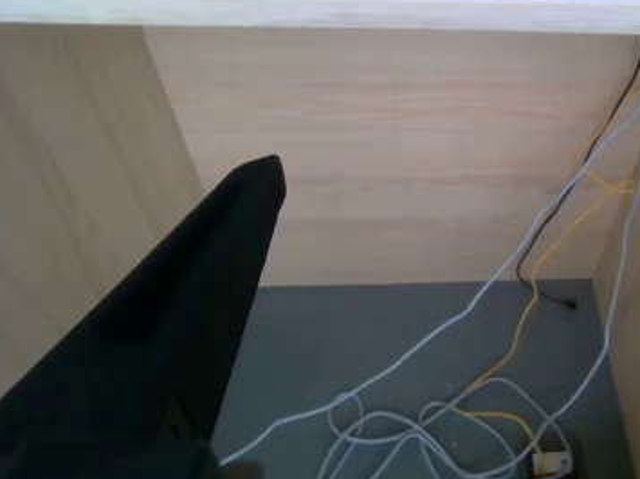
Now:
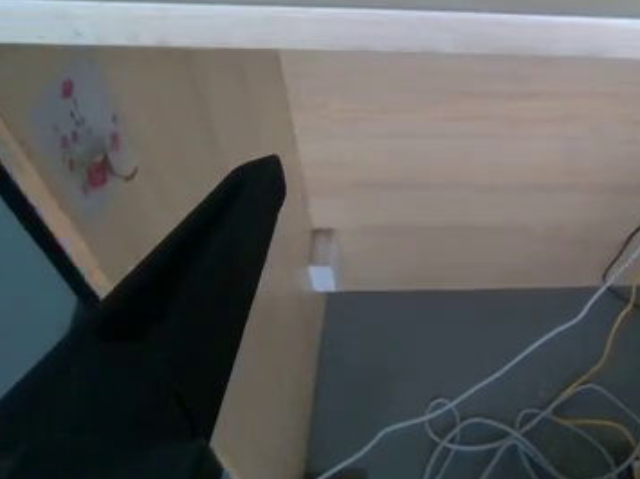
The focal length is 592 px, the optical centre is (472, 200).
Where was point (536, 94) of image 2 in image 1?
[409, 85]
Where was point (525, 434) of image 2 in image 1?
[426, 427]
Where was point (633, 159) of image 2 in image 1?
[524, 150]
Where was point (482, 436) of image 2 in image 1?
[384, 429]
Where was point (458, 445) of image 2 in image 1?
[359, 438]
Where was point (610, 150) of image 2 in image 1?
[498, 141]
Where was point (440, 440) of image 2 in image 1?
[341, 433]
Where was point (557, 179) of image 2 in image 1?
[450, 170]
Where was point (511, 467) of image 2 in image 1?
[410, 460]
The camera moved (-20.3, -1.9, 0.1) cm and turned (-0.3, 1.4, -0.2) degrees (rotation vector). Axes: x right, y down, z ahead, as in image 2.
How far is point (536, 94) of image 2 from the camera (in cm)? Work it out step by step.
In image 1: (409, 85)
Lens distortion: small
With the camera's turn undone = (409, 85) rotated by (0.3, -1.4, 0.2) degrees = (395, 81)
Parallax in x = 395 - 536 = -141 px
Pixels from centre = 395 - 472 = -77 px
Depth = (focal length × move right - pixels from centre × move ahead) / parallax = (592 × (-20.3) - (-77) × 0.1) / (-141) = (-12017.6 - (-7.7)) / (-141) = -12009.9 / (-141) = 85.2 cm
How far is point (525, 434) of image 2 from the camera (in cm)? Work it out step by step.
In image 1: (426, 427)
Lens distortion: small
With the camera's turn undone = (426, 427) rotated by (0.3, -1.4, 0.2) degrees = (411, 424)
Parallax in x = 411 - 525 = -114 px
Pixels from centre = 411 - 472 = -61 px
Depth = (focal length × move right - pixels from centre × move ahead) / parallax = (592 × (-20.3) - (-61) × 0.1) / (-114) = (-12017.6 - (-6.1)) / (-114) = -12011.5 / (-114) = 105.4 cm
